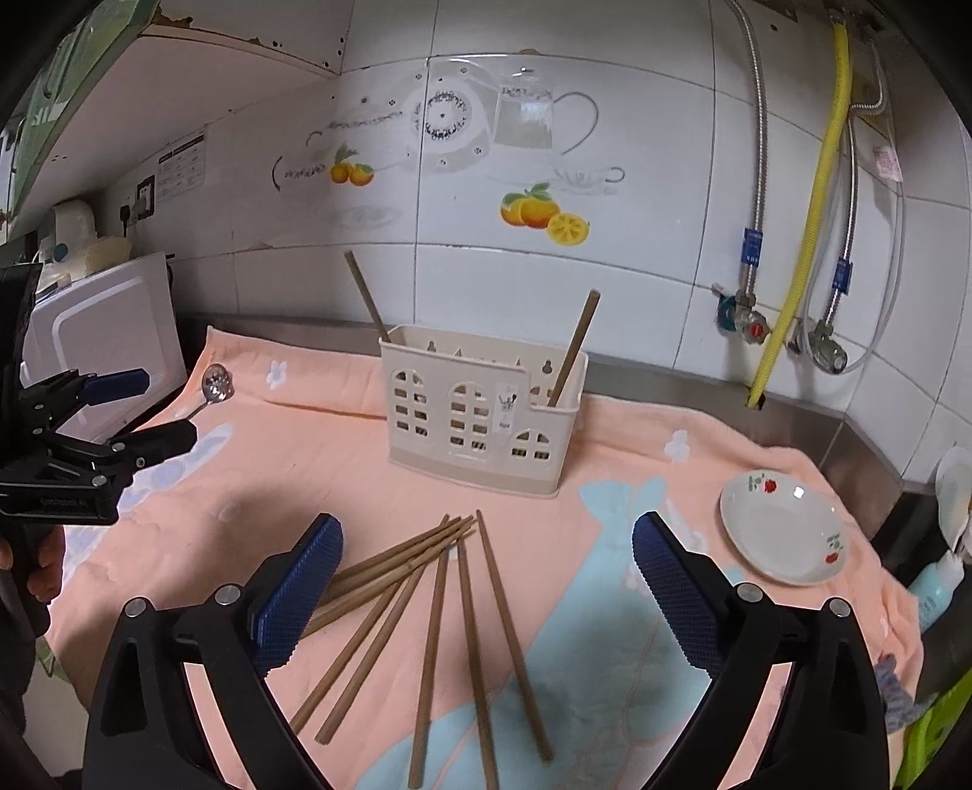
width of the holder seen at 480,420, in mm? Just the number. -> 187
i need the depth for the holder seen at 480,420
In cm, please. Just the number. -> 34.6
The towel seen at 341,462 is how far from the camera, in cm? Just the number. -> 40.1
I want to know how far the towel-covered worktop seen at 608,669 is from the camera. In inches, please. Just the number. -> 8.5
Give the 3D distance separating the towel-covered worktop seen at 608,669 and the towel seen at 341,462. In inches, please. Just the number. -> 13.4
